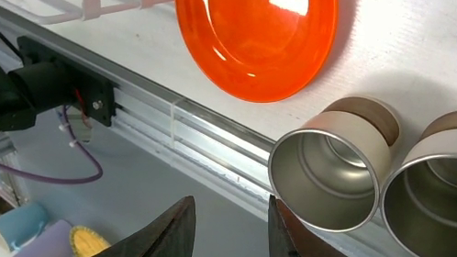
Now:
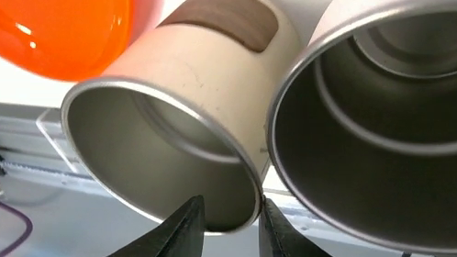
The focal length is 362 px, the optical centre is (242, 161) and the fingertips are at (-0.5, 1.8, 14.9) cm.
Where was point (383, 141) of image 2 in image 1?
[426, 211]
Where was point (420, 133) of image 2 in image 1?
[446, 214]
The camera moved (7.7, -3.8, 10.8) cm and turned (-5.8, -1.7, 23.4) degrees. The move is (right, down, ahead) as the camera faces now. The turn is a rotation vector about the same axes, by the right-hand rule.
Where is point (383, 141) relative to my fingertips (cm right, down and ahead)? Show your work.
In image 1: (426, 211)
Lens distortion: too large to triangulate
Depth ≈ 13.5 cm
Right of the camera = (x − centre x) × depth ÷ focal length = (383 − 242) × 13.5 ÷ 362 = 5.3 cm
Down from the camera = (y − centre y) × depth ÷ focal length = (141 − 161) × 13.5 ÷ 362 = -0.7 cm
From the fingertips = (right, down, depth) − fingertips = (5.3, -0.7, 13.5) − (-0.5, 1.8, 14.9) = (5.8, -2.5, -1.4) cm
If I closed now, would that point be between the fingertips? no
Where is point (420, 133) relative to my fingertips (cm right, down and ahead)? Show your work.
In image 1: (446, 214)
Lens distortion: small
With the camera's turn undone = (446, 214) rotated by (5.8, 1.7, -23.4) degrees = (458, 90)
Shift in y = 90 − 133 = -43 px
Pixels from centre = 90 − 161 = -71 px
Depth = (focal length × move down − pixels from centre × move ahead) ÷ shift = (362 × (-3.8) − (-71) × 10.8) ÷ (-43) = (-1375.6 − (-766.8)) ÷ (-43) = -608.8 ÷ (-43) = 14.2 cm
Right of the camera = (x − centre x) × depth ÷ focal length = (420 − 242) × 14.2 ÷ 362 = 7.0 cm
Down from the camera = (y − centre y) × depth ÷ focal length = (133 − 161) × 14.2 ÷ 362 = -1.1 cm
From the fingertips = (right, down, depth) − fingertips = (7.0, -1.1, 14.2) − (-0.5, 1.8, 14.9) = (7.5, -2.9, -0.7) cm
If I closed now, would that point be between the fingertips? no
